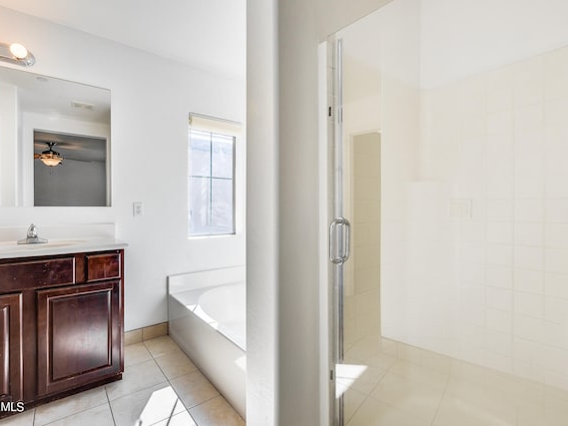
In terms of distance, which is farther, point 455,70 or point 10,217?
point 10,217

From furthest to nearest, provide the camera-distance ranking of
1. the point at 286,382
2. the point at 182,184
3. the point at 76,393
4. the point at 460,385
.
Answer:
the point at 182,184 > the point at 76,393 > the point at 286,382 > the point at 460,385

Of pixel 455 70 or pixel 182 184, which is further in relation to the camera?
pixel 182 184

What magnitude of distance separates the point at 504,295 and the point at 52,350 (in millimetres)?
2116

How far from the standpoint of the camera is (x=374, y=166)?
3.62 feet

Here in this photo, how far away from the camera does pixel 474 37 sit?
2.87ft

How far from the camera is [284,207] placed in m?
1.18

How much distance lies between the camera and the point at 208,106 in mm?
2775

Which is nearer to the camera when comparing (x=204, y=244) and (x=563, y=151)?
(x=563, y=151)

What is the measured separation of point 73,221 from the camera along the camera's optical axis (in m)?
2.09

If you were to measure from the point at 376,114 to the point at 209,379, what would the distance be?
71.4 inches

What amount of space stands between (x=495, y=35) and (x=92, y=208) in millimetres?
2495

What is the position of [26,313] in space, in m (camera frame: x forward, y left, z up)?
(1.50, 1.38, -0.54)

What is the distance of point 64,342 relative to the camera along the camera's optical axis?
1606mm

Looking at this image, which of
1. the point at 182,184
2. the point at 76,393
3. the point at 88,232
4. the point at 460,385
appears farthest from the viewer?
the point at 182,184

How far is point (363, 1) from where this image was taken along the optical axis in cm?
108

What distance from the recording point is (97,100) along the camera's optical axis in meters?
2.19

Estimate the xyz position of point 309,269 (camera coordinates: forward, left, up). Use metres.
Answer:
(1.20, -0.11, -0.23)

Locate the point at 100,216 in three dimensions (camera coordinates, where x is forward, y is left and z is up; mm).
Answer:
(2196, 1428, -31)

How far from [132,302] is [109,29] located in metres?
2.11

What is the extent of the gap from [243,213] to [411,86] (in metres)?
2.33

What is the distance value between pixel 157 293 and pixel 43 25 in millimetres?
2154

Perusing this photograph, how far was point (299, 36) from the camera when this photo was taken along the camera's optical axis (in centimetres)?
117
